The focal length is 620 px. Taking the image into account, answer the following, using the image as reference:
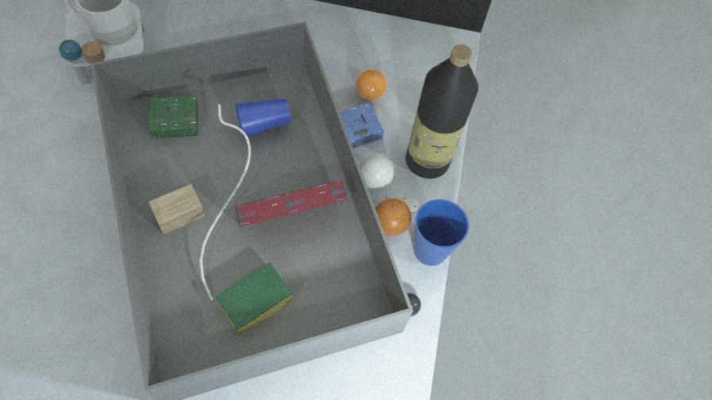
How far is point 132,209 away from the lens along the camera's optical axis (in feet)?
3.681

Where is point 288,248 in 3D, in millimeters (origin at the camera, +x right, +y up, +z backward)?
(-119, -87, -1106)

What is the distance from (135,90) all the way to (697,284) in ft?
5.830

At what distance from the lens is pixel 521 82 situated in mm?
2335

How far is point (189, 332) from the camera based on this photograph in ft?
3.368

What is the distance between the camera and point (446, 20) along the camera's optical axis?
1.454m

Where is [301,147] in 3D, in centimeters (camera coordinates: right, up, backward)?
(-10.5, 10.2, -120.5)

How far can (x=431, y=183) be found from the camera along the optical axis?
3.902 feet

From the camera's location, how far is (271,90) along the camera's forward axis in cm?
126.3

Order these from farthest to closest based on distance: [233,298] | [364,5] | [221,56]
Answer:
[364,5], [221,56], [233,298]

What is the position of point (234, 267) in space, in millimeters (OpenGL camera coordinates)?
(-210, -118, -1083)

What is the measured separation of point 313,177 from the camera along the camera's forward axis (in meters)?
1.176

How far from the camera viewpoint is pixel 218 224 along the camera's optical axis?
1119 millimetres

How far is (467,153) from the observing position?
2172 mm

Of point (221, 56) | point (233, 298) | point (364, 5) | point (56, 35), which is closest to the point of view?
point (233, 298)

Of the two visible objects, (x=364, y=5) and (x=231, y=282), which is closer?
(x=231, y=282)

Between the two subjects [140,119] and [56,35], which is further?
[56,35]

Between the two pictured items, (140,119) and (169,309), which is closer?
(169,309)

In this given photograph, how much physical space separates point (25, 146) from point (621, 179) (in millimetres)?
1833

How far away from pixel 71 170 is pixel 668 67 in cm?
219.3

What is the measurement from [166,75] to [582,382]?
4.699 feet

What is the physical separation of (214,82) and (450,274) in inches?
40.25

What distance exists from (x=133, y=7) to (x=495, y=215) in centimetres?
129.3
